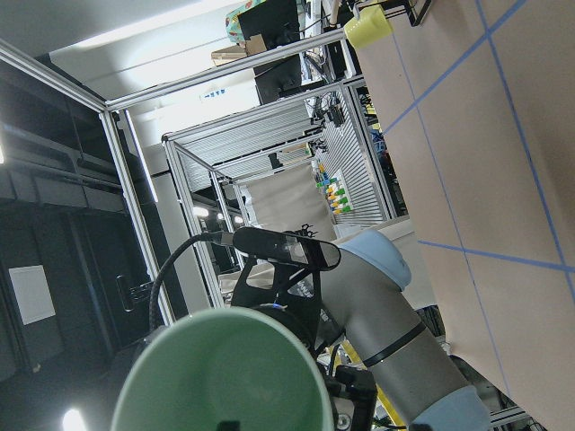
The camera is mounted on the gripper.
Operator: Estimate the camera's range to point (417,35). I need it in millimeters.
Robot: Maybe 934mm.
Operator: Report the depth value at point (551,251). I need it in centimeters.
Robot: I'd estimate 69.5cm.
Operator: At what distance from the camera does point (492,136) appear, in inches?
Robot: Depth: 30.0in.
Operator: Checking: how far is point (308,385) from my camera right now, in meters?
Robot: That's 0.233m.
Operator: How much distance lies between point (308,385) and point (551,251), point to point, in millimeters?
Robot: Around 633mm.
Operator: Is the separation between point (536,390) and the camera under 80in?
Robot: yes
